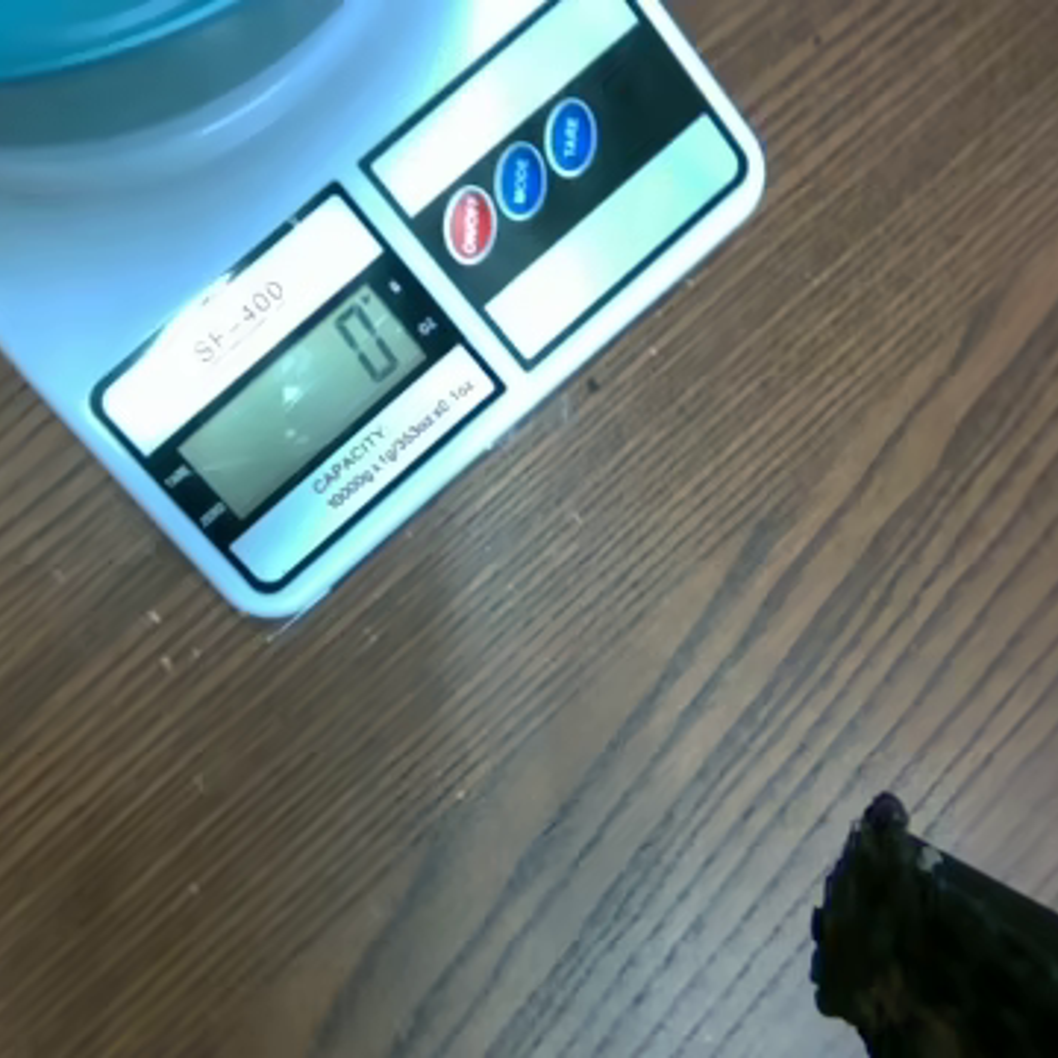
(1) Does the display @ (289, 412) come in wider than 1 cm?
Solution: Yep
(2) Picture the camera frozen in place: which way must the display @ (289, 412) move to reach the horizontal centre of the image?
Solution: right
(3) As the camera sees it, how much left or right, up or down, and forward or back does the scale @ (295, 283) need to travel to get to the display @ (289, 412)? [cm] Positive means left and down and forward.
Solution: (0.1, 2.6, 0.2)
